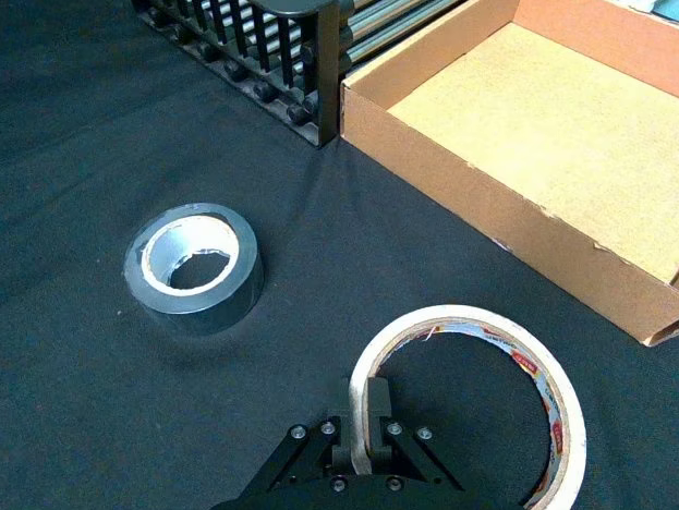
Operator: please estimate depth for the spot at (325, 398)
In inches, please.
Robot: Approximately 7.1 inches.
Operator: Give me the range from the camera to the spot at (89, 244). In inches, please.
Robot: Approximately 8.8 inches.
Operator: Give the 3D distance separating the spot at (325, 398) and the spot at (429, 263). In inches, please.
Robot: Approximately 3.3 inches.
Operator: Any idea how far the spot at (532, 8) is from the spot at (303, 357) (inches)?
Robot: Approximately 12.6 inches.
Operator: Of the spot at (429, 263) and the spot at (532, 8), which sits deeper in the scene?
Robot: The spot at (532, 8).
